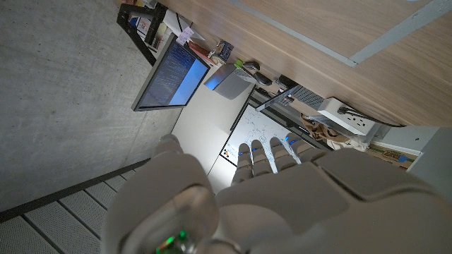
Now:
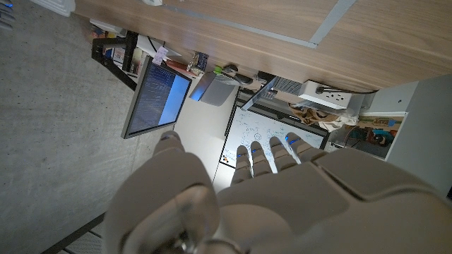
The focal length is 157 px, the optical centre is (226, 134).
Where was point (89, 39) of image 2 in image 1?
[117, 3]
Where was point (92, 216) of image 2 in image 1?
[88, 177]
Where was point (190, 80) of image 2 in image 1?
[208, 67]
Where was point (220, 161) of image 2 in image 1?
[221, 154]
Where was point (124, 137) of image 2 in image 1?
[134, 109]
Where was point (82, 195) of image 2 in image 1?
[83, 154]
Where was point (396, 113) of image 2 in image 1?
[410, 150]
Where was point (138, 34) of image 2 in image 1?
[167, 8]
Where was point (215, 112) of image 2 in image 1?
[226, 105]
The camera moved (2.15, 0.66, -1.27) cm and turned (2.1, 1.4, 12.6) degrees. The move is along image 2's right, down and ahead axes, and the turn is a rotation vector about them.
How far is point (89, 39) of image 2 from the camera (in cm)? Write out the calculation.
Same point in image 1: (117, 3)
Lens distortion: small, but non-square pixels can throw off triangulation
Estimated depth: about 104.0 cm
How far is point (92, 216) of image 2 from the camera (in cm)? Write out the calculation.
Same point in image 1: (88, 177)
Lens distortion: small, but non-square pixels can throw off triangulation
Estimated depth: about 156.4 cm
